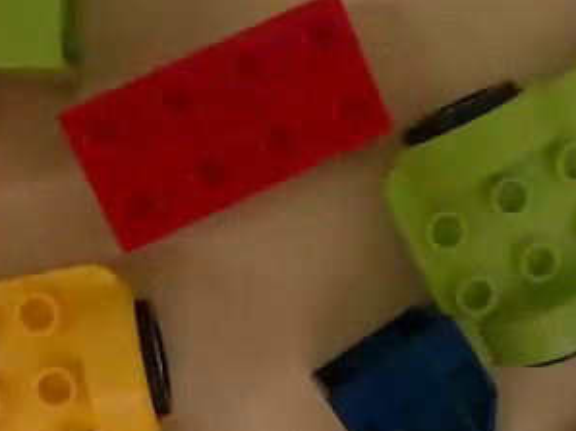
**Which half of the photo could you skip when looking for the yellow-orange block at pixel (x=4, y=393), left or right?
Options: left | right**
right

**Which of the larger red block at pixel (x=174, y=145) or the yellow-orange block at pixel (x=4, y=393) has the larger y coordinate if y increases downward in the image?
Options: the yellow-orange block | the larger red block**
the yellow-orange block

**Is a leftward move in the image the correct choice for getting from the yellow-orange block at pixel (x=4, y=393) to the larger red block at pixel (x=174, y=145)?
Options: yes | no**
no

